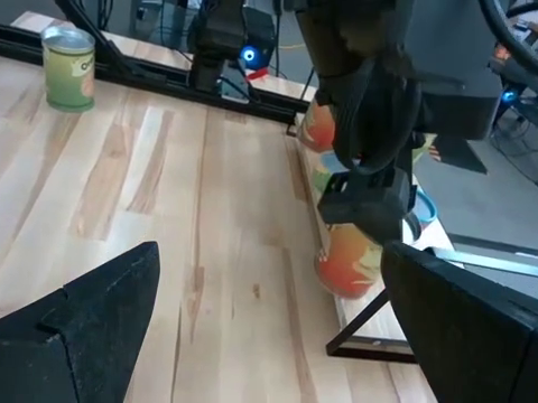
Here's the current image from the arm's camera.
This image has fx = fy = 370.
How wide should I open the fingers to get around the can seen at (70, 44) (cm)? My estimate is 6.5cm.
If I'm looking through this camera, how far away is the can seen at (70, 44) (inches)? 19.2in from the camera.
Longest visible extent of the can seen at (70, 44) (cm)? 11.5cm or so.
